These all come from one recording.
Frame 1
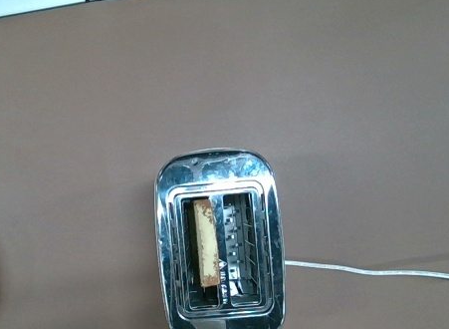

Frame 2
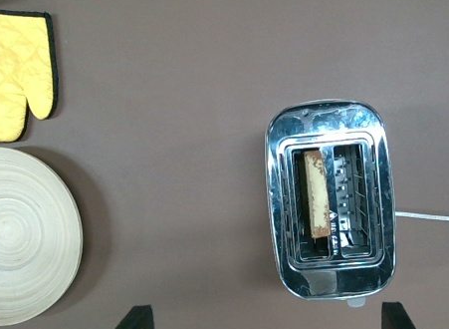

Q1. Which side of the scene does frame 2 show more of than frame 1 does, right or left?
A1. Left.

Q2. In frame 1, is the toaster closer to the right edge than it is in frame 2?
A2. No.

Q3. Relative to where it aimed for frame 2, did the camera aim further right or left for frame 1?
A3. Right.

